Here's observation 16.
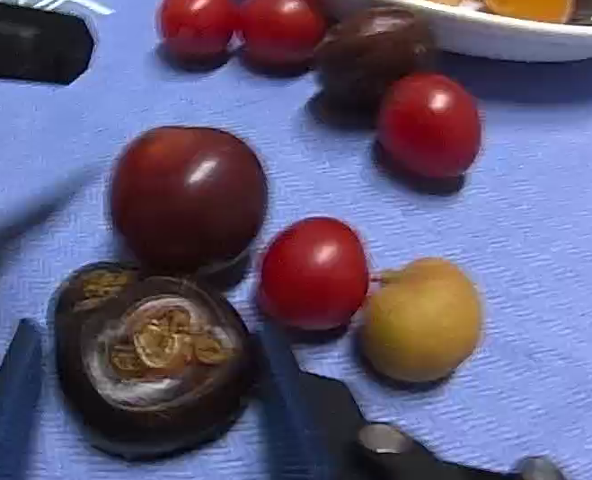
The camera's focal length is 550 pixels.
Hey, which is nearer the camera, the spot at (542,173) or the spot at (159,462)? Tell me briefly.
The spot at (159,462) is nearer the lens.
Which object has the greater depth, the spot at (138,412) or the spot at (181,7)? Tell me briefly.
The spot at (181,7).
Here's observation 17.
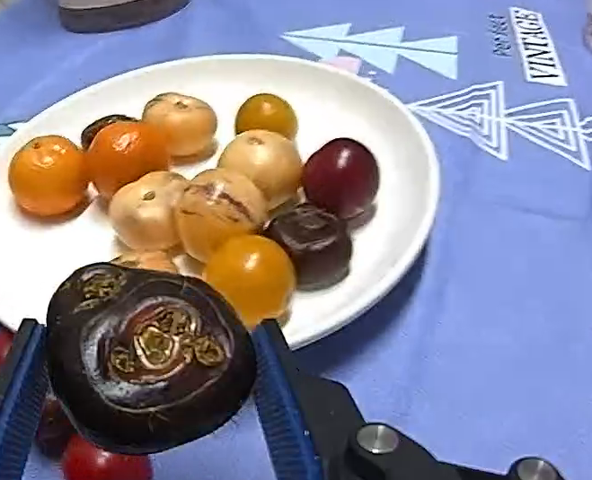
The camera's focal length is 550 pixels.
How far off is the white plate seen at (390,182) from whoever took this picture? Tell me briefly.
Somewhere near 297 millimeters.
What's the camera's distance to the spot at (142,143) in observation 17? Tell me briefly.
Roughly 282 millimeters from the viewpoint.
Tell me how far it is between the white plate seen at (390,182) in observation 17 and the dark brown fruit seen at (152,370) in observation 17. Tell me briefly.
Just about 217 millimeters.
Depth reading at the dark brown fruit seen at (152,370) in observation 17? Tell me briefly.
Looks like 102 millimeters.
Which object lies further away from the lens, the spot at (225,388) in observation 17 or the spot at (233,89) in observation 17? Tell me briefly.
I think the spot at (233,89) in observation 17.
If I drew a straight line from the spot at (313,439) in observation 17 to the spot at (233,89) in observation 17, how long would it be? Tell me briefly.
The distance is about 327 millimeters.
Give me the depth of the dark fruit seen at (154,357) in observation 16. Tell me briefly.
I'd estimate 105 millimeters.
